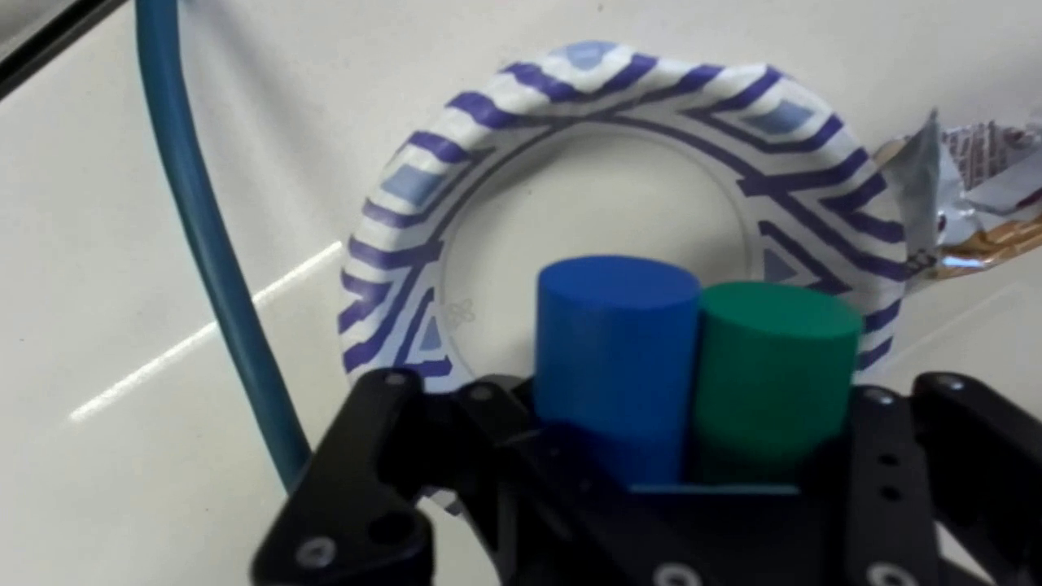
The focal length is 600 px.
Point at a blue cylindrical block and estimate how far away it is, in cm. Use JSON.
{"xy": [616, 312], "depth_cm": 10.8}
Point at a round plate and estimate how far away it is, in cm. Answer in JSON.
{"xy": [641, 155], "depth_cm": 17.3}
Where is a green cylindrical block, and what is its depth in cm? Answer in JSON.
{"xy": [779, 328], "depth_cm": 11.2}
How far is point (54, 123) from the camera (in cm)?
16.3
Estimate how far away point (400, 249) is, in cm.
14.9
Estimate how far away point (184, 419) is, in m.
0.20
